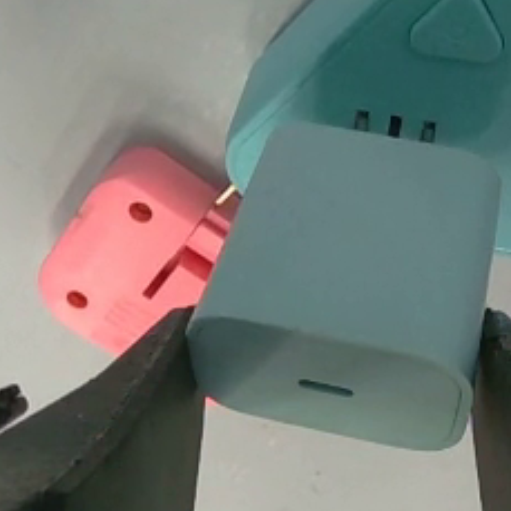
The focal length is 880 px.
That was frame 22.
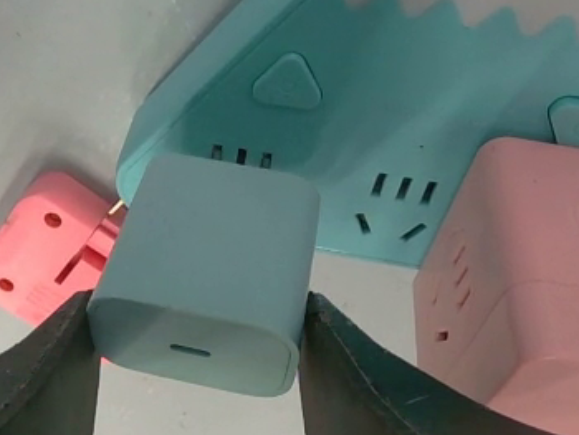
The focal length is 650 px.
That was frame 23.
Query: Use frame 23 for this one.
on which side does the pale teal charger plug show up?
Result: Left
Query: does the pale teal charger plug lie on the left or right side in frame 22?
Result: Right
